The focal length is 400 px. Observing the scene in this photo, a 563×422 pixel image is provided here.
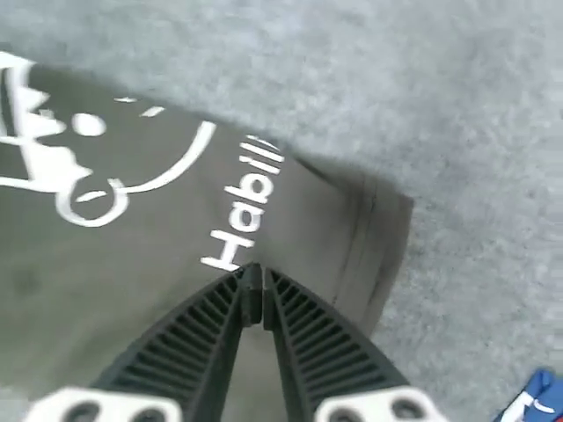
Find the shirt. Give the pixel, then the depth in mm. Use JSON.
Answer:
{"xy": [132, 263], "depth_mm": 184}

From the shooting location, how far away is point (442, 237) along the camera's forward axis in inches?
8.55

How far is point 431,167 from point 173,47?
0.145 m

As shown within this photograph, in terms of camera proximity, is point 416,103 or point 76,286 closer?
point 76,286

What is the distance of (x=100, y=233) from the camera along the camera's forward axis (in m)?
0.182

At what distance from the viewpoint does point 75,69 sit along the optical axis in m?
0.186

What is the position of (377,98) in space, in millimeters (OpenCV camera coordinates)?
(46, -59, 208)

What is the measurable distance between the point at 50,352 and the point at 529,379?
0.254 m

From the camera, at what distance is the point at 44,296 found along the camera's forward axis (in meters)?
0.177

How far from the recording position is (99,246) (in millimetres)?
181

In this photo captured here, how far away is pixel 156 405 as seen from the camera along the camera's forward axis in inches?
2.82

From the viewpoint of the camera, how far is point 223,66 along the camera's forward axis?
19.6 centimetres

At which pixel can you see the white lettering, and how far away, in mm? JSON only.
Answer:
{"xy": [247, 212], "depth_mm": 197}

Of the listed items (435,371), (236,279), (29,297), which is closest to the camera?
(236,279)

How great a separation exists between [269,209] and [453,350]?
13.0 centimetres

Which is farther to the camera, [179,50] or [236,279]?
[179,50]

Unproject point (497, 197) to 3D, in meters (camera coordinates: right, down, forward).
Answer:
(0.115, -0.008, 0.221)

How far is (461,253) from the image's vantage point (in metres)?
0.219

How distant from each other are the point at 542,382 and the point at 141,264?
0.228 meters
